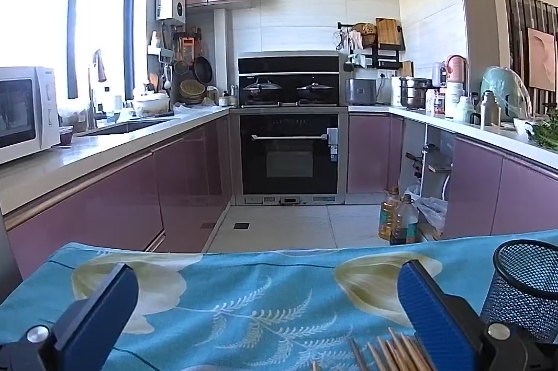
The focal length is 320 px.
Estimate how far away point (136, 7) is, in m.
2.078
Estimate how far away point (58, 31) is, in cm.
134.0
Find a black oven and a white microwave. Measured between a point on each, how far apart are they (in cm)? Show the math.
Black oven: at (289, 156), depth ≈ 251.7 cm
White microwave: at (21, 112), depth ≈ 65.6 cm
Offset across the image ≈ 82.1 cm
Depth offset = 251.7 - 65.6 = 186.1 cm
Straight-line distance = sqrt(offset across the image^2 + depth offset^2) = sqrt(82.1^2 + 186.1^2) = 203.4 cm
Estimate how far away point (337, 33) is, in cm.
273.5
